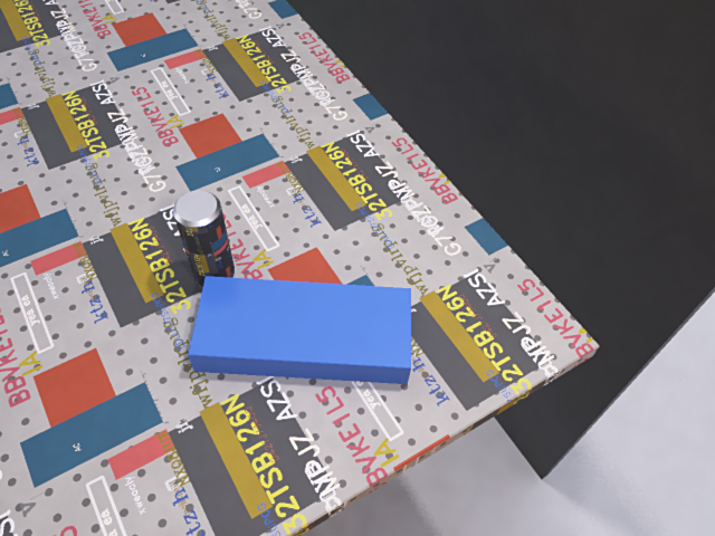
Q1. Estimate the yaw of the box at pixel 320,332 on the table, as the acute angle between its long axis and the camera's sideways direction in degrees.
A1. ~3 deg

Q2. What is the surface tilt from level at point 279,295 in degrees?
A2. ~0 deg

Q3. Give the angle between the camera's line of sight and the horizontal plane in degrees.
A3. ~55 deg

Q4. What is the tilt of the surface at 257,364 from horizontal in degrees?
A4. ~89 deg

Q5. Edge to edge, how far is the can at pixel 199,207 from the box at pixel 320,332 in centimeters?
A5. ~0.6 centimetres

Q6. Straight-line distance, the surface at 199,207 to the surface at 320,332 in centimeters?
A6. ~19.5 centimetres

